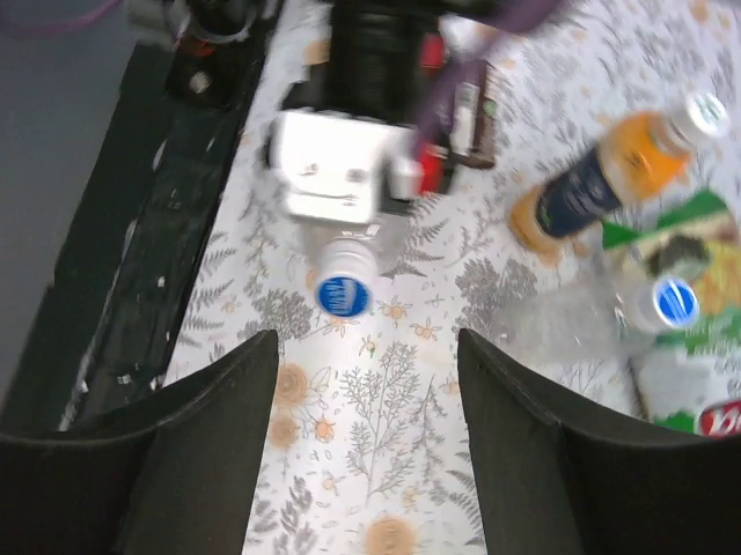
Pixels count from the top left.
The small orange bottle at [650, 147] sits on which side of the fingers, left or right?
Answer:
right
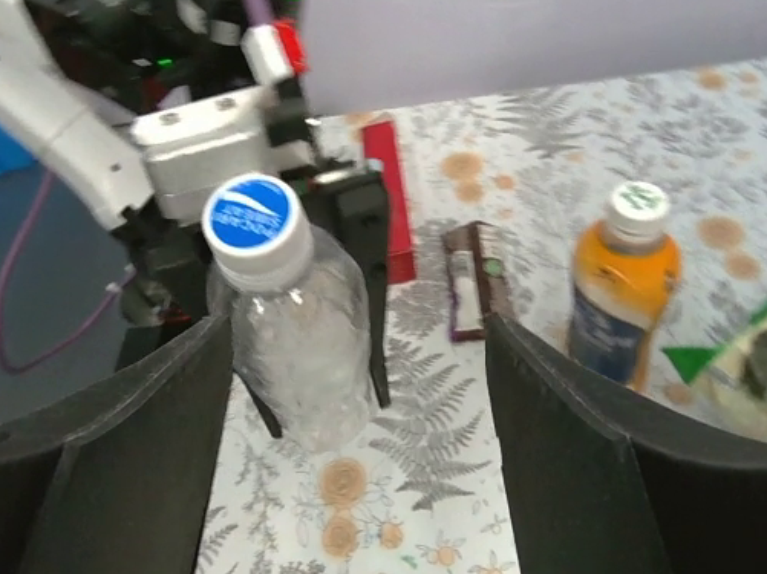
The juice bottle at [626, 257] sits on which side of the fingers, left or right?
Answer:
right
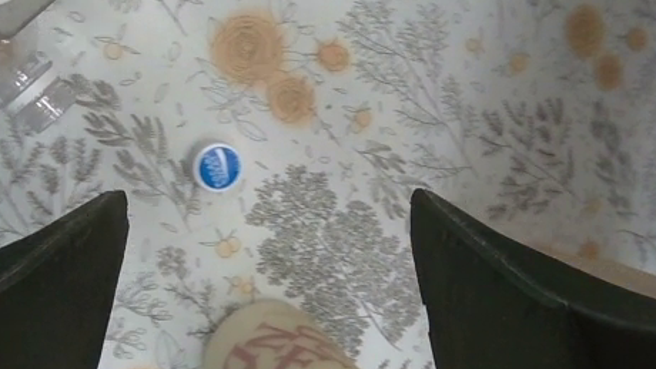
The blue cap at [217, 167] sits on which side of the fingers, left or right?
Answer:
left
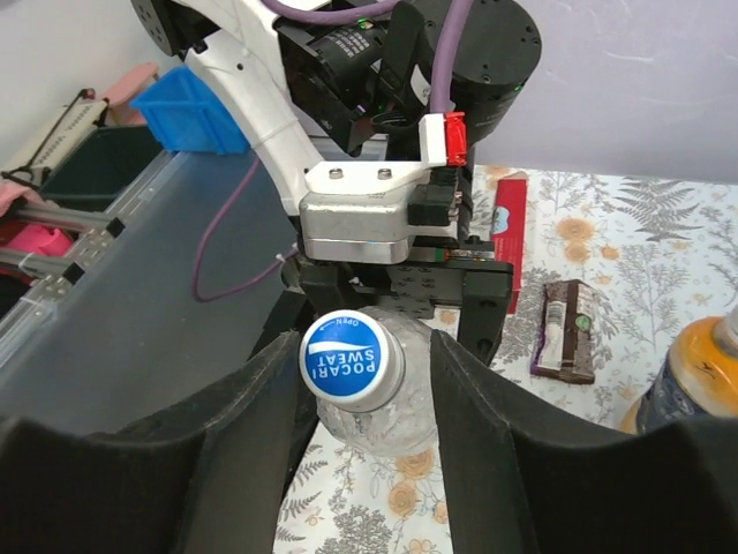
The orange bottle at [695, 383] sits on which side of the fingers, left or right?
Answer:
right
